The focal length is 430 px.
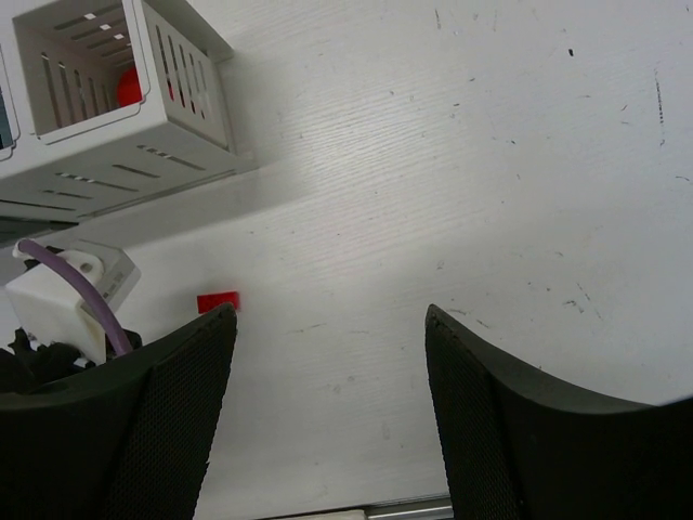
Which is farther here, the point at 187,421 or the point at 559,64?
the point at 559,64

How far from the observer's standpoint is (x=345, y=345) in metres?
0.354

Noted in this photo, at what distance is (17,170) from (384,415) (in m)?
0.309

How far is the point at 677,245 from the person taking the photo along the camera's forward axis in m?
0.304

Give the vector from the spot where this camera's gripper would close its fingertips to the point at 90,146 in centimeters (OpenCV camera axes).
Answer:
(-14.4, -8.7, 9.7)

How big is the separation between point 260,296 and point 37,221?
20.2 cm

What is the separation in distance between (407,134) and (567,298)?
0.580 feet

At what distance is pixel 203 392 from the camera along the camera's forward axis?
4.53 inches

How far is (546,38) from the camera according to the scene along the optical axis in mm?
316

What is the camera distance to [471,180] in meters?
0.330

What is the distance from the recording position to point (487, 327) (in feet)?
1.089

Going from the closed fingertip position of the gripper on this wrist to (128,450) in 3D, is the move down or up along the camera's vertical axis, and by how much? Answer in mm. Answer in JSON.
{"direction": "down", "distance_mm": 17}

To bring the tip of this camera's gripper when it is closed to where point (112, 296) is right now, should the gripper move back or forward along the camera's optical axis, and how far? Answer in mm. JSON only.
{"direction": "forward", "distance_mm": 103}

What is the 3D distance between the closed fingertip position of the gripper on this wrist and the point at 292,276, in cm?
21.6

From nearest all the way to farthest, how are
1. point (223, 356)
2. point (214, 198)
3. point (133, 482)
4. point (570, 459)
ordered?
point (570, 459), point (133, 482), point (223, 356), point (214, 198)

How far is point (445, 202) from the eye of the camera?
1.098 ft

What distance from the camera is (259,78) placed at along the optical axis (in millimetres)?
361

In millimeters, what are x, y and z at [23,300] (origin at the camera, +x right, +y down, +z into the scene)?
(-181, 19, 234)

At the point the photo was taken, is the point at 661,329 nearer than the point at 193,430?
No

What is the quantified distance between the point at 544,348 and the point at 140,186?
0.342 m

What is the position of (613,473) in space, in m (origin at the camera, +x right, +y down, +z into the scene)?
(0.032, 0.025, 0.050)

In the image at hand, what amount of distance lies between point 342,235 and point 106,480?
29.0 centimetres

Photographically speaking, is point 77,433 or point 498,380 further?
point 498,380

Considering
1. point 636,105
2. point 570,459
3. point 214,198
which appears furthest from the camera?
point 214,198

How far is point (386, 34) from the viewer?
339 mm

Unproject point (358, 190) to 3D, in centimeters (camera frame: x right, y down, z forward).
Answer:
(1.0, -6.2, 34.8)

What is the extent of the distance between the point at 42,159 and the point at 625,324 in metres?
0.409
